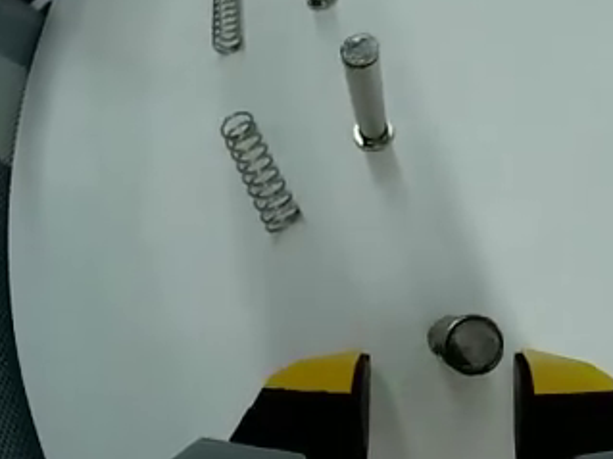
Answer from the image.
Between point (554, 365) and point (437, 258), the greater distance from the camera belongs to point (437, 258).
As far as I can tell, point (592, 310) is thirteen centimetres from the camera.
The distance of point (529, 333) from point (310, 371) is about eight centimetres.
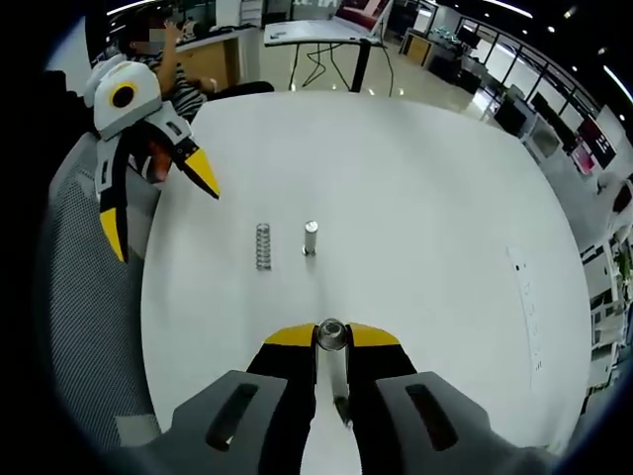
Between point (406, 334) and point (287, 114), the greater distance from the camera belongs to point (287, 114).
As far as I can tell, point (440, 300) is twenty-two centimetres from the camera.
The distance of point (333, 195) from point (195, 324) is about twenty-three centimetres.
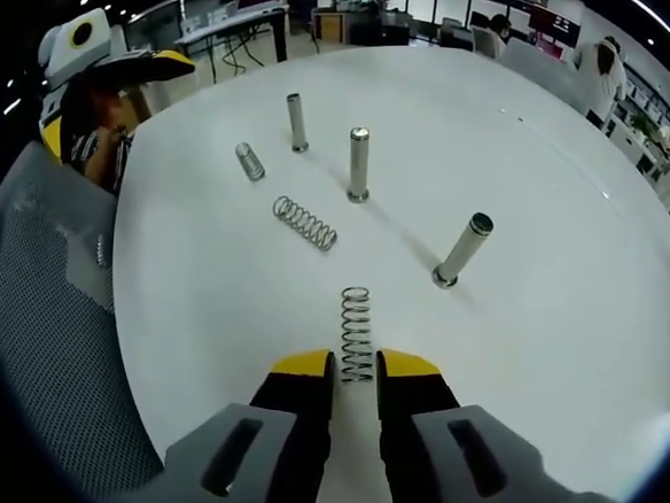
Between point (501, 399) and point (435, 239), the greater distance from the camera belongs to point (435, 239).
As far as I can tell, point (247, 242) is sixteen centimetres from the camera.
The distance of point (435, 239) from point (501, 399) is about twelve centimetres.
